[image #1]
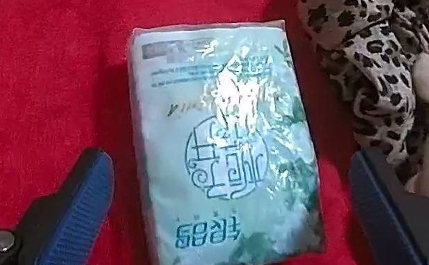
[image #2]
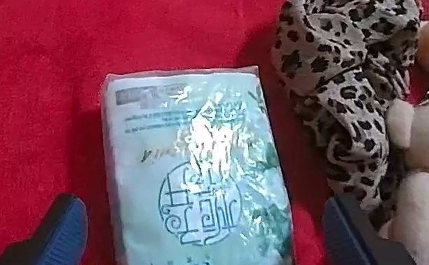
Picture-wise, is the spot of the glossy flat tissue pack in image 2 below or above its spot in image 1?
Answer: below
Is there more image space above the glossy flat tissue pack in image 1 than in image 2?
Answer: no
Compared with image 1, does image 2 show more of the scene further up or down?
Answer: up
